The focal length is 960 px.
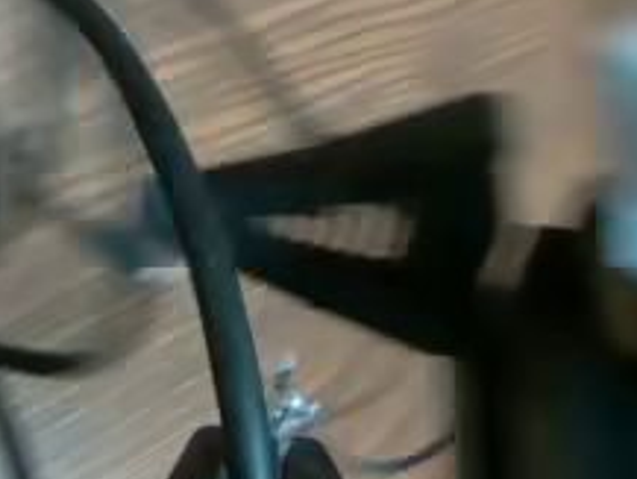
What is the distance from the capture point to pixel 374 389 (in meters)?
0.468

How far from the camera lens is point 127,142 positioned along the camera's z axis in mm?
368

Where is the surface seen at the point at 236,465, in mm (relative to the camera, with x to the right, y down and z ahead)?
(-7, 19, 85)

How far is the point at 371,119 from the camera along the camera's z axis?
45.4cm

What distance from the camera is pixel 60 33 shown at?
13.59 inches

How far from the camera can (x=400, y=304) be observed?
0.222m

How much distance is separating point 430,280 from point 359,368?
249 mm

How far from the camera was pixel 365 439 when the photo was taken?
46.6 centimetres

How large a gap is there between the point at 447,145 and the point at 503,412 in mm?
55

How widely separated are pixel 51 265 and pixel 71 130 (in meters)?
0.051

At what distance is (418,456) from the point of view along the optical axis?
0.492 meters

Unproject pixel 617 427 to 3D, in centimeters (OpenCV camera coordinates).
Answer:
(4.4, 2.8, 14.8)

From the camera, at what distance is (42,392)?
0.353m

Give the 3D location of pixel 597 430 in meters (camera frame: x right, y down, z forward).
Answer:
(0.041, 0.028, 0.147)

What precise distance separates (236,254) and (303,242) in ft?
0.051

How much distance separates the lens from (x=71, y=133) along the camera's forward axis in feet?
1.153

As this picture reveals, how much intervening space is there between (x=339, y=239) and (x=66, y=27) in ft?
0.593
